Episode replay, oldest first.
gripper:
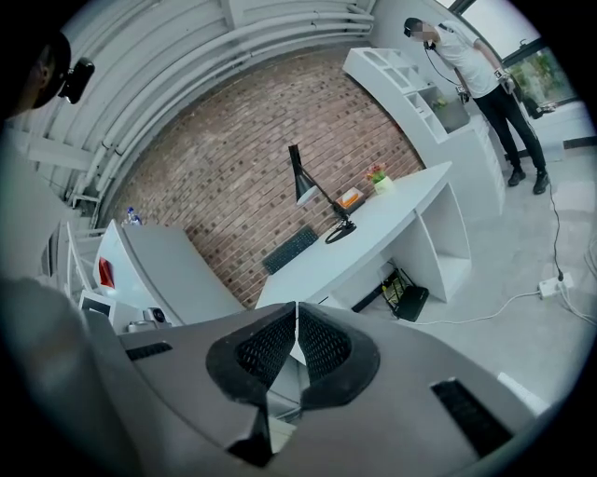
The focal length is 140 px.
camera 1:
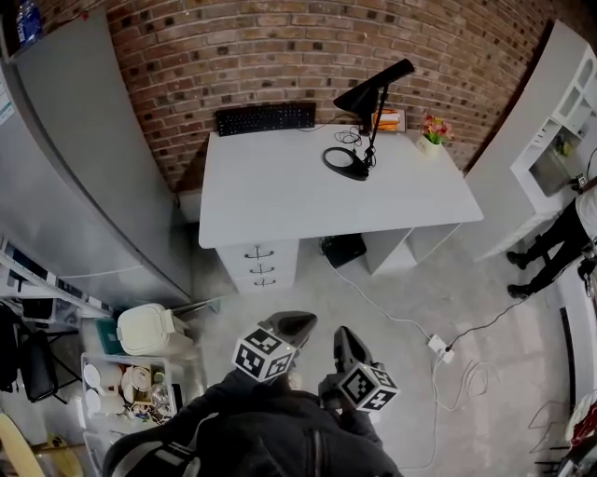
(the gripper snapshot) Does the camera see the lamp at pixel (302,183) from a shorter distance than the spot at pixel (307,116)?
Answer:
yep
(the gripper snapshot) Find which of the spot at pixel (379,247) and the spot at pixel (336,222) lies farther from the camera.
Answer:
the spot at pixel (336,222)
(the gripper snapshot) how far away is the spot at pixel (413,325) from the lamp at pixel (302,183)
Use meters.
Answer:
1.077 m
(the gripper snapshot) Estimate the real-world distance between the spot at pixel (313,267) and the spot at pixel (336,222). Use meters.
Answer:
0.531 m
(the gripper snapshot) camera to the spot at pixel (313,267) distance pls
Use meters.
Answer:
0.638 m
